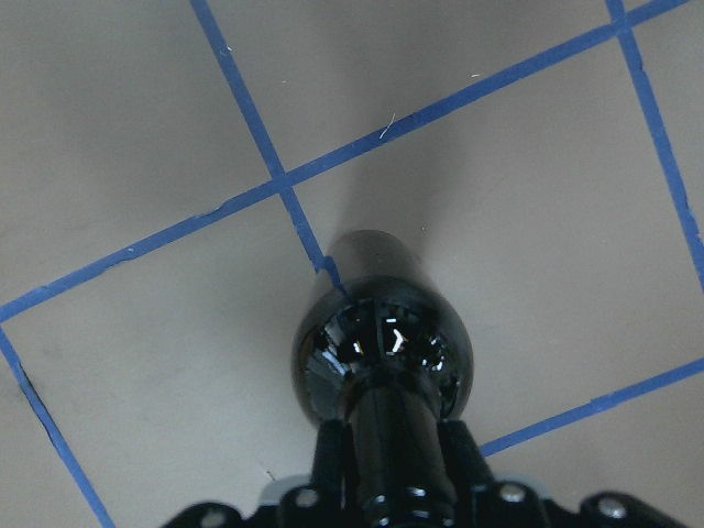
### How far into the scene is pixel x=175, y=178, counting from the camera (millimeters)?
351

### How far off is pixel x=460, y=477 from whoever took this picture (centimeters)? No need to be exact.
13

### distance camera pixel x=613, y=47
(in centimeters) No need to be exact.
33

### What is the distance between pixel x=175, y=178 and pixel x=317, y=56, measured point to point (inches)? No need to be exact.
5

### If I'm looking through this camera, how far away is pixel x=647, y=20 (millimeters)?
324

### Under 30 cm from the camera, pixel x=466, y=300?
no

